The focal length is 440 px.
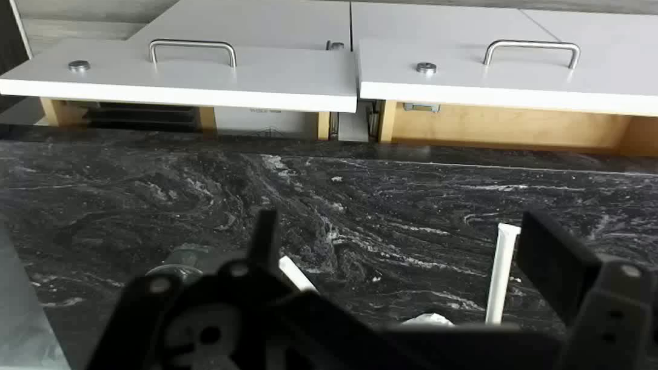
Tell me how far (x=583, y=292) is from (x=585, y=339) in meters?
0.044

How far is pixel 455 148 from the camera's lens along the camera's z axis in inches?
20.24

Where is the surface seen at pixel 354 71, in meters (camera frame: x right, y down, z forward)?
(0.032, -0.145, 0.570)

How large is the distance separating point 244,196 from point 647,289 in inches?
18.02

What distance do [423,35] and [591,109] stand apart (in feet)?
1.710

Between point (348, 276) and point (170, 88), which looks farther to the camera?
point (348, 276)

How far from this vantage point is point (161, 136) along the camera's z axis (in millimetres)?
525

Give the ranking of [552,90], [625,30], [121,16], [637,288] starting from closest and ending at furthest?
[637,288] → [552,90] → [625,30] → [121,16]

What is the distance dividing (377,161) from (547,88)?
0.202 metres

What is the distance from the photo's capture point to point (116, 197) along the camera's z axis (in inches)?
21.42

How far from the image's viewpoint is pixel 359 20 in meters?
1.020

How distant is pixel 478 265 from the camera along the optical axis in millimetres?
576

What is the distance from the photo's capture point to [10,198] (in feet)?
1.826

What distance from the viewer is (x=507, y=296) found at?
603 mm

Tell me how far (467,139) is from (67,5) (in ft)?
4.487

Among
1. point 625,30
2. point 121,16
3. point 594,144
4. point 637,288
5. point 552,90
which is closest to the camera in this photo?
point 637,288

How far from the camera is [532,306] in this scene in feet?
2.011

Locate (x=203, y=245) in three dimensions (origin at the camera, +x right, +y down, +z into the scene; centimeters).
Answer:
(-16.5, 8.0, 58.1)

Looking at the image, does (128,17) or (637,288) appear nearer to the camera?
(637,288)

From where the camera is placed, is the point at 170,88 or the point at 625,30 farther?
the point at 625,30

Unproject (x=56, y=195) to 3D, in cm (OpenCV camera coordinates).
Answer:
(-34.3, 1.3, 54.8)

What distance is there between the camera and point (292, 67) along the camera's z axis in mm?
577

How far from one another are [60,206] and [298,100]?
0.335 metres
